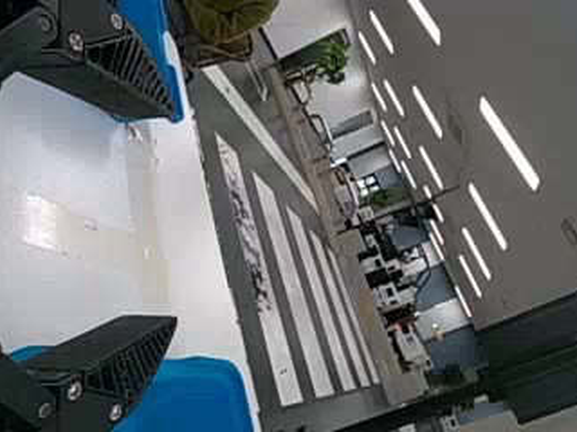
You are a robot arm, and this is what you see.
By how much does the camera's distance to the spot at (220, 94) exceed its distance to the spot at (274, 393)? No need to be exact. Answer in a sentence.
The spot at (220, 94) is farther from the camera than the spot at (274, 393) by 1.7 m.
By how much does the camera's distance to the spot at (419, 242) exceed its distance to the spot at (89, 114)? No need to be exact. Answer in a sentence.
The spot at (419, 242) is farther from the camera than the spot at (89, 114) by 8.5 m.
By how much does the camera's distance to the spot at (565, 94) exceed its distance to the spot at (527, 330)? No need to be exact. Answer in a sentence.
The spot at (565, 94) is farther from the camera than the spot at (527, 330) by 1.5 m.
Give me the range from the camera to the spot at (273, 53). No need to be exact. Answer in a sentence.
The depth of the spot at (273, 53) is 7.1 m.
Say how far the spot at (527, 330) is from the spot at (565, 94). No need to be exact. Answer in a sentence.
The Euclidean distance from the spot at (527, 330) to the spot at (565, 94) measures 2.4 m.
